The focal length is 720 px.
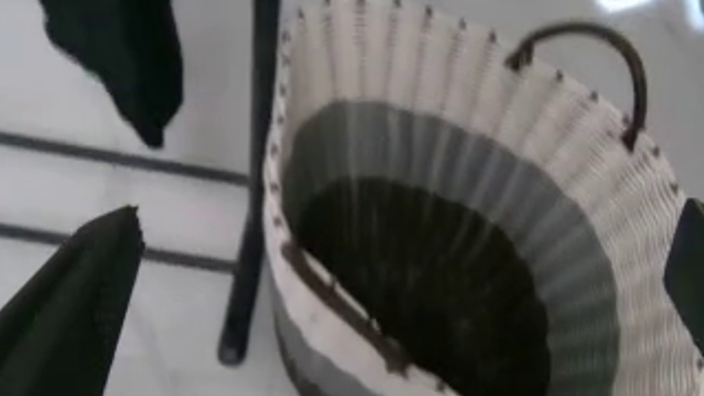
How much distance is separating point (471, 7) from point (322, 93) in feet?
2.068

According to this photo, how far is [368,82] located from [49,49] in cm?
61.0

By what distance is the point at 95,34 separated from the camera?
57.7 cm

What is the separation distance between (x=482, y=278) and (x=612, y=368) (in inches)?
10.46

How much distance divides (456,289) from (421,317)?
0.209ft

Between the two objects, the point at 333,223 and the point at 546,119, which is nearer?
the point at 546,119

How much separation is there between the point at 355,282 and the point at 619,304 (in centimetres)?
36.3

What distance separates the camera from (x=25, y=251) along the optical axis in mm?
1004

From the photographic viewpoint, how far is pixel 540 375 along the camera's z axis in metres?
0.884

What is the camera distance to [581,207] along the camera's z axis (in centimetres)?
78.7

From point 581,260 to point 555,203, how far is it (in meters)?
0.072

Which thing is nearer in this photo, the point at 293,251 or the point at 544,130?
the point at 293,251

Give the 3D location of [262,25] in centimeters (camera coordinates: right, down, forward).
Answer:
(-8.1, -15.6, 66.2)

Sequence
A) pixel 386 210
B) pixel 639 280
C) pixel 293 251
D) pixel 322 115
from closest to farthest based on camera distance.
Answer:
pixel 293 251 < pixel 639 280 < pixel 322 115 < pixel 386 210

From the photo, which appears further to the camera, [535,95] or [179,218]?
[179,218]

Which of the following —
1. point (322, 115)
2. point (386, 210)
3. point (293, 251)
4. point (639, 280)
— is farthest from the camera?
point (386, 210)

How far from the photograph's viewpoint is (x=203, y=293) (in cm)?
101.7

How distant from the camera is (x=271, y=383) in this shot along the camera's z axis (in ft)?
3.206

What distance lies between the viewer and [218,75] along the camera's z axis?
1.180 m

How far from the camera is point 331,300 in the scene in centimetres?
53.6

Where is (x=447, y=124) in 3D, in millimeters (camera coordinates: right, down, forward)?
(111, -84, 834)

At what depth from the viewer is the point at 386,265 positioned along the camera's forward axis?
3.289 ft

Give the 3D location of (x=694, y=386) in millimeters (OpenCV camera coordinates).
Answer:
(292, 161, 598)
